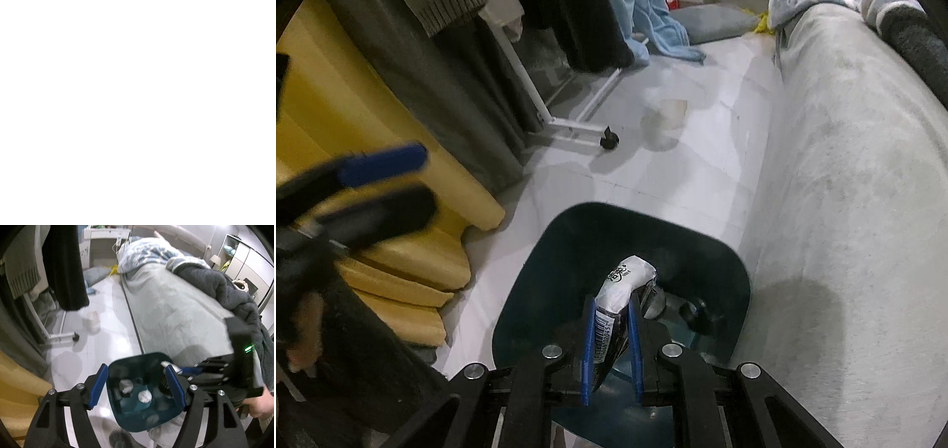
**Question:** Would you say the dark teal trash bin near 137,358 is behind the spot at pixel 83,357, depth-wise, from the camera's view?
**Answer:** nope

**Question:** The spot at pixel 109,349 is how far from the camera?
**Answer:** 62 centimeters

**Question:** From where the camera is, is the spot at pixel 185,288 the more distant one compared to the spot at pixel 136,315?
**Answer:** nope

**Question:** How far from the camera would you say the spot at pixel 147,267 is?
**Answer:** 50 centimeters

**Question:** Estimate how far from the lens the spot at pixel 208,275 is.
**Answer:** 32 centimeters

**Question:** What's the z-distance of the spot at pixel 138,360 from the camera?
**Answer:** 34 centimeters

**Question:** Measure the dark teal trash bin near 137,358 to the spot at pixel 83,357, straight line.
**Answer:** 39 centimeters

